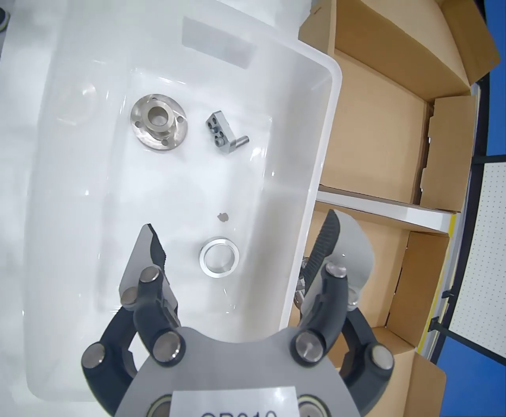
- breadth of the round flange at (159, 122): 5.5 cm
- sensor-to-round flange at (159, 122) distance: 19.6 cm
